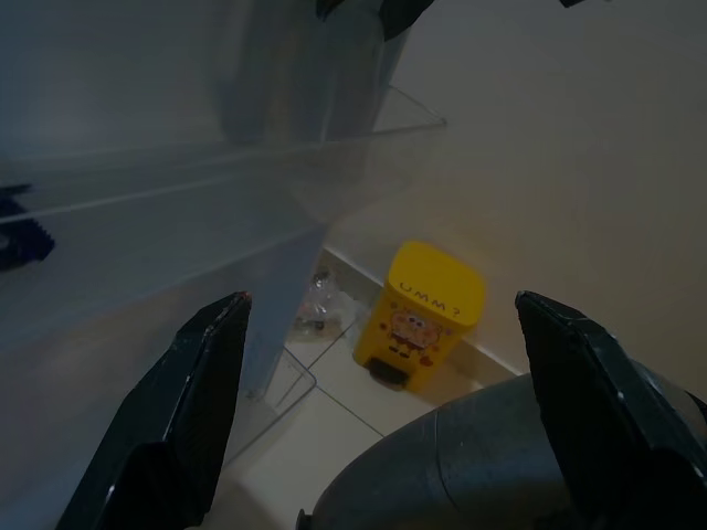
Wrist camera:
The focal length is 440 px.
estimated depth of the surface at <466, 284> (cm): 104.4
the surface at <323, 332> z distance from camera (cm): 113.9
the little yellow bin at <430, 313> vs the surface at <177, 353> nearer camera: surface at <177, 353>
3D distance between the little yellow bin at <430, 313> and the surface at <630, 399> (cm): 89.7
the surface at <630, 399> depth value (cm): 7.2
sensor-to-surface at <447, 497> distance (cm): 30.4
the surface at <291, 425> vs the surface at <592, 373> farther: surface at <291, 425>
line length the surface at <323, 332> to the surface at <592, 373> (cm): 107.9
